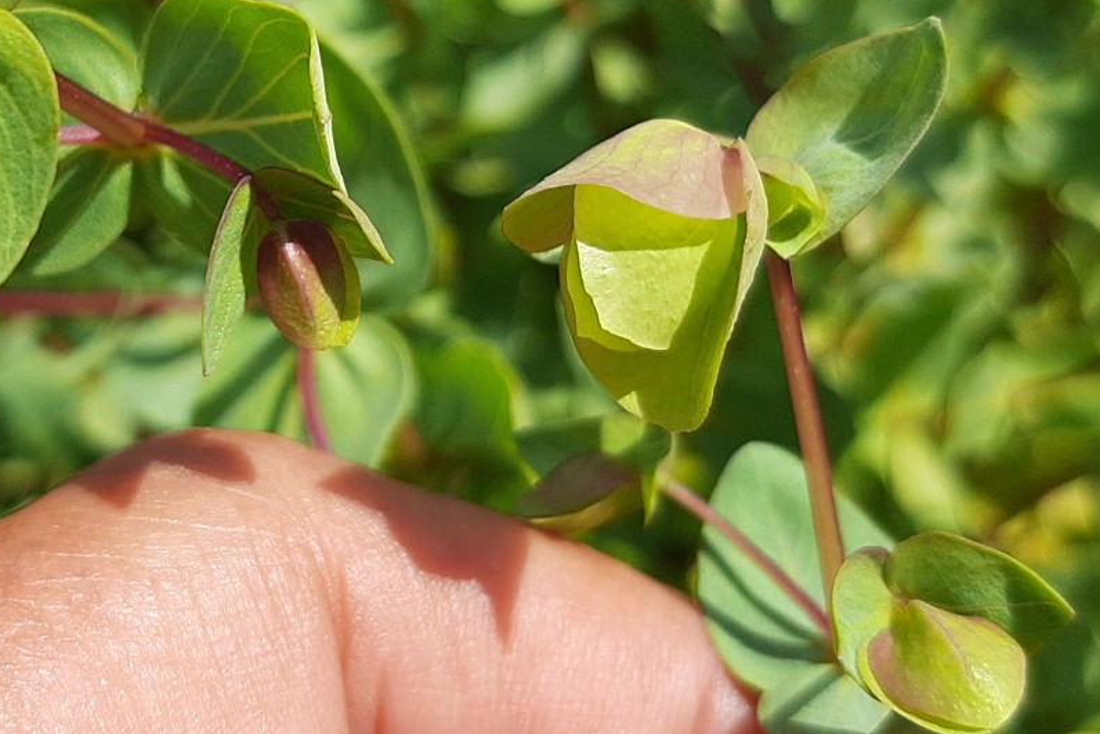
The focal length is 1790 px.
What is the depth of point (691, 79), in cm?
13.1
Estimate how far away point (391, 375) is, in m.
0.120
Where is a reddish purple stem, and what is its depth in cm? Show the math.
Position in the image: (748, 550)
Edges: (659, 476), (835, 629)
Size in pixels = √((835 - 659)² + (629 - 476)²) = 233 px
True size ≈ 1.3 cm
Depth = focal length · true size / size in pixels = 1790 · 1.3 / 233 = 10.0 cm
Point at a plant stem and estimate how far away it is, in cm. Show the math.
Position in the image: (809, 418)
Edges: (777, 255), (832, 584)
Size in pixels = √((832 - 777)² + (584 - 255)²) = 334 px
True size ≈ 1.7 cm
Depth = focal length · true size / size in pixels = 1790 · 1.7 / 334 = 9.1 cm
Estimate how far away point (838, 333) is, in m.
0.142
